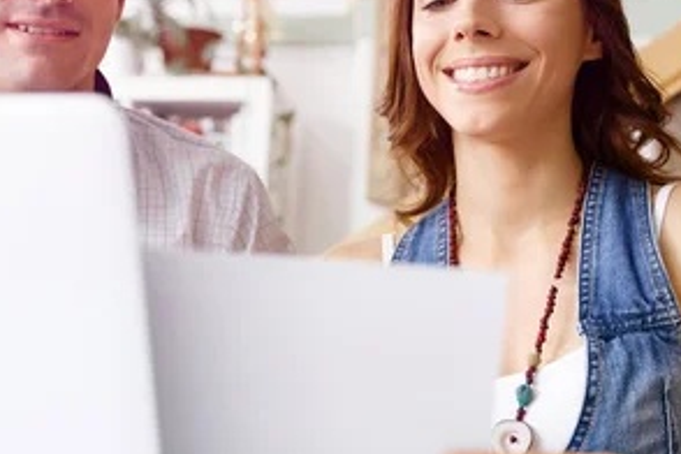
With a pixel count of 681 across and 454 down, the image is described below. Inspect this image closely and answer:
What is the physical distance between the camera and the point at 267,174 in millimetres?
3497

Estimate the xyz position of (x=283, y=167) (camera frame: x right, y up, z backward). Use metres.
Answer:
(-0.18, 0.19, -3.85)

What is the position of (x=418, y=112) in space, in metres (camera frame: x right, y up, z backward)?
(0.08, 0.12, -1.30)

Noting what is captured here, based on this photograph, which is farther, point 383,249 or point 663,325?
point 383,249

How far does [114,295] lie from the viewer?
49 centimetres

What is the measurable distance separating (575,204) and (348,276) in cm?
73

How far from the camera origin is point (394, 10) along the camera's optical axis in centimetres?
127

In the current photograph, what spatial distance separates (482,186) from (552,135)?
0.08 meters

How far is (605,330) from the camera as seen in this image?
43.5 inches

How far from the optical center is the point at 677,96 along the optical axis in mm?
1776

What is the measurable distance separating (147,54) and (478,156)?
2.52m

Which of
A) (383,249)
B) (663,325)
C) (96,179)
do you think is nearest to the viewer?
(96,179)

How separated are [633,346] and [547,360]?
0.08 metres

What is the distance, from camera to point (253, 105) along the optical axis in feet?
11.3

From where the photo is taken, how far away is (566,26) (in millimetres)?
1163

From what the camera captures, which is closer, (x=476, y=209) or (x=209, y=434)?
(x=209, y=434)

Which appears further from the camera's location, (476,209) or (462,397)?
(476,209)

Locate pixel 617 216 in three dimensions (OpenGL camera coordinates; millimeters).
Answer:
(261, 10, -1172)

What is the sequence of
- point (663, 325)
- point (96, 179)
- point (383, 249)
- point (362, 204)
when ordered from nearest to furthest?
point (96, 179), point (663, 325), point (383, 249), point (362, 204)

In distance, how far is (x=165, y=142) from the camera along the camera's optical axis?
1.38 meters

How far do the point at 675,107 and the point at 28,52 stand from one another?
0.99 meters

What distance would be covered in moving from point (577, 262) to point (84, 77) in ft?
1.82

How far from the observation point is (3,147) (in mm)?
481
